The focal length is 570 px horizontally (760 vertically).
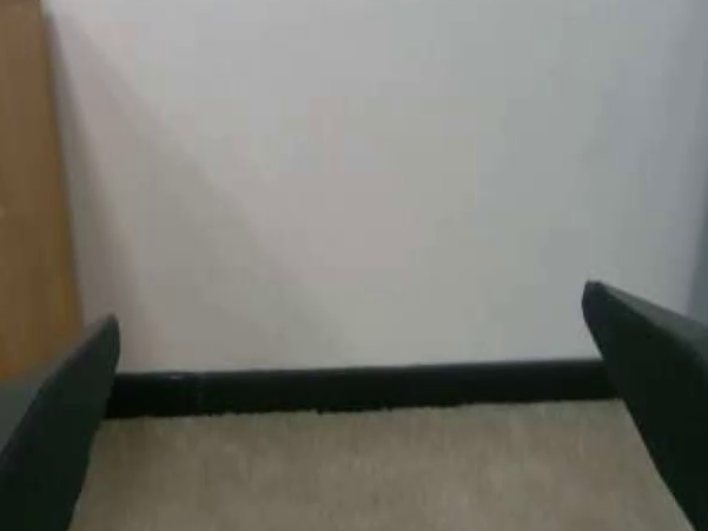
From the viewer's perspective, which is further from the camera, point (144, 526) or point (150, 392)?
point (150, 392)

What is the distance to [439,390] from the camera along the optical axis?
0.820m

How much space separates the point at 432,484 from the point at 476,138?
1.066ft

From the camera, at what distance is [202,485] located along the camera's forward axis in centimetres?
69.6

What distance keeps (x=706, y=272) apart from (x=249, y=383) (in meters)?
0.612

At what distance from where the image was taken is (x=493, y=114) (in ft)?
2.364

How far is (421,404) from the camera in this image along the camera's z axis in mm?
823

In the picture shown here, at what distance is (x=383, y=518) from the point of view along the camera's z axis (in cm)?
67.2

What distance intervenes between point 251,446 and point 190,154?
0.970 feet

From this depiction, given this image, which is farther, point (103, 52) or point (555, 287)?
point (555, 287)

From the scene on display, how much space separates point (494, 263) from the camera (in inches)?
30.60

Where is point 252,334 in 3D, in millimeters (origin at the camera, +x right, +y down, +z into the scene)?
(-138, 70, 775)

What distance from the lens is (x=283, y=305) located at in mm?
766

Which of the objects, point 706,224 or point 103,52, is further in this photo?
point 706,224

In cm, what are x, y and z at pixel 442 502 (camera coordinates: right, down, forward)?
(10.4, 21.0, 69.4)

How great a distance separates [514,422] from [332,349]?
260mm

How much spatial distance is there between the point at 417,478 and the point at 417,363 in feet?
0.429

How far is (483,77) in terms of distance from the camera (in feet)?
2.317

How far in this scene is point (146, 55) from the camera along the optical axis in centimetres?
66.0

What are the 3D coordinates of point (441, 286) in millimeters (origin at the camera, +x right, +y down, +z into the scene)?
(115, 20, 781)

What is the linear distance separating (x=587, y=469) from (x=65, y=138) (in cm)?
71.7
